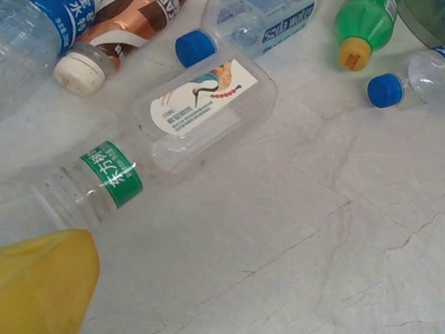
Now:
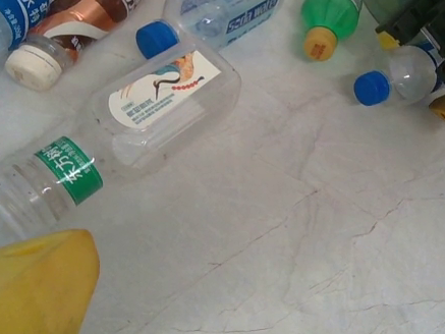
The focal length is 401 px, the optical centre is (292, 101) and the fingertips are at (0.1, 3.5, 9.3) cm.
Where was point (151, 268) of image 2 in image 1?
[187, 273]
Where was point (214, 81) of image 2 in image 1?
[251, 90]
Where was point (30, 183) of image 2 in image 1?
[75, 185]
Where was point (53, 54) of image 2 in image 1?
[98, 61]
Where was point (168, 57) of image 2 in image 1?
[207, 66]
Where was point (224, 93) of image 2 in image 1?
[260, 102]
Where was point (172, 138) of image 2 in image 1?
[209, 146]
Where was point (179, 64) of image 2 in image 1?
[218, 73]
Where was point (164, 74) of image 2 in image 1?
[203, 83]
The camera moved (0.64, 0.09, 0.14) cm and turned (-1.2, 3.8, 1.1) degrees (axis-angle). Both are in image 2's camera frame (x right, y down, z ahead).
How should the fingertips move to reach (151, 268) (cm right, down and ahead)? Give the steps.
Match in image 1: (187, 273)
Lens distortion: small
Corrected for the turn = (187, 273) rotated by (1.2, -3.8, -1.1) degrees = (162, 269)
Shift in x = 162 - 151 = 11 px
Pixels from centre = 162 - 292 = -130 px
Depth = (focal length · move right - pixels from centre · move ahead) / shift = (401 · 0.64 - (-130) · 0.14) / 11 = (256.64 - (-18.2)) / 11 = 274.84 / 11 = 25.0 cm
Right of the camera = (x - centre x) · depth / focal length = (151 - 292) · 25.0 / 401 = -8.8 cm
Down from the camera = (y - centre y) · depth / focal length = (268 - 101) · 25.0 / 401 = 10.4 cm
From the fingertips = (right, down, depth) - fingertips = (-8.8, 10.4, 25.0) - (0.1, 3.5, 9.3) = (-8.9, 6.9, 15.7) cm
Is that point where the fingertips would close? no
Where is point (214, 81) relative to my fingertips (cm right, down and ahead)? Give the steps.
Match in image 1: (251, 90)
Lens distortion: small
Corrected for the turn = (251, 90) rotated by (1.2, -3.8, -1.1) degrees = (224, 83)
Shift in x = 224 - 214 = 10 px
Pixels from centre = 224 - 292 = -68 px
Depth = (focal length · move right - pixels from centre · move ahead) / shift = (401 · 0.64 - (-68) · 0.14) / 10 = (256.64 - (-9.52)) / 10 = 266.16 / 10 = 26.6 cm
Right of the camera = (x - centre x) · depth / focal length = (214 - 292) · 26.6 / 401 = -5.2 cm
Down from the camera = (y - centre y) · depth / focal length = (81 - 101) · 26.6 / 401 = -1.3 cm
From the fingertips = (right, down, depth) - fingertips = (-5.2, -1.3, 26.6) - (0.1, 3.5, 9.3) = (-5.3, -4.8, 17.3) cm
Is that point where the fingertips would close? no
